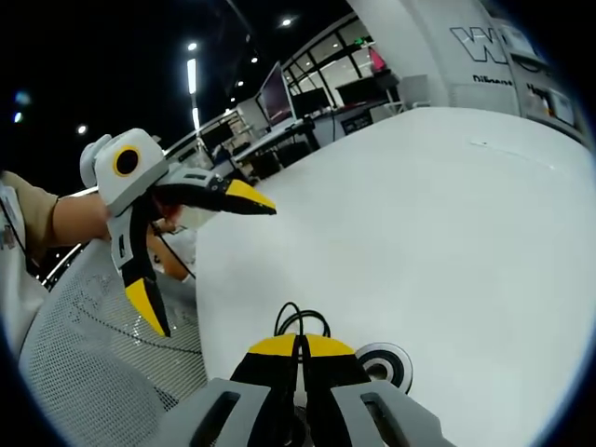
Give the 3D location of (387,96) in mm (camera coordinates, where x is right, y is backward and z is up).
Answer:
(943, -1588, 1501)

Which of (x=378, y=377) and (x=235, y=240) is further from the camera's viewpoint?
(x=235, y=240)

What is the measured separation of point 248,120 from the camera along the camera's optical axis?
379.7 cm

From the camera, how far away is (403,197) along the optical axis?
226 millimetres

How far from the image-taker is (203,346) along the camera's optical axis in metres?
0.169

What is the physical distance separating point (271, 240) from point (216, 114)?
4719 millimetres

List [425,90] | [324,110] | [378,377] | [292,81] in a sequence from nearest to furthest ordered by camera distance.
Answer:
[378,377] < [425,90] < [324,110] < [292,81]

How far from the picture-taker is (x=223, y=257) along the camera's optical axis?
300 millimetres

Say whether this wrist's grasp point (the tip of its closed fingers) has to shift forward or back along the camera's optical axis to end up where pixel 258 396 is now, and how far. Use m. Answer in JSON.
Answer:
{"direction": "back", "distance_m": 0.080}

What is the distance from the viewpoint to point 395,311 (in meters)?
0.127

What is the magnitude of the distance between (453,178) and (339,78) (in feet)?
11.471

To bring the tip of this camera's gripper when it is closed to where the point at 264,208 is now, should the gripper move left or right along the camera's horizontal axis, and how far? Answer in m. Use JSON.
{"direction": "left", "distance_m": 0.033}

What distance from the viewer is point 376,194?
0.259 m

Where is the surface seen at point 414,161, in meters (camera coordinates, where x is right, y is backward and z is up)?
(0.202, -0.290, 0.130)

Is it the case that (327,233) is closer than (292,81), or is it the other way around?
(327,233)

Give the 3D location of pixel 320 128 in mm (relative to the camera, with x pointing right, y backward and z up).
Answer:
(190, -1651, 1005)

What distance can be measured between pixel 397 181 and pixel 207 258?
1.121ft

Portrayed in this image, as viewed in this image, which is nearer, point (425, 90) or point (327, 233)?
point (327, 233)

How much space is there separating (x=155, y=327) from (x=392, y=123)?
0.799 metres

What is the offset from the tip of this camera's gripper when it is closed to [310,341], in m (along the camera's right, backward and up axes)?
(0.001, 0.034, 0.007)

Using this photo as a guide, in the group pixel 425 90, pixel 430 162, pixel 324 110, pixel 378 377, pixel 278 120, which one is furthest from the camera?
pixel 324 110

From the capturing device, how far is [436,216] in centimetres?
17.7

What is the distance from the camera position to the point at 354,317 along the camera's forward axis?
139 mm

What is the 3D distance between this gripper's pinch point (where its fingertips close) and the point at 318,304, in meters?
0.039

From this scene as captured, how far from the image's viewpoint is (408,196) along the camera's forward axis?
223 millimetres

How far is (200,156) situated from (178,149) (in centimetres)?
63.0

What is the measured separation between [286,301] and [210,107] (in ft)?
15.054
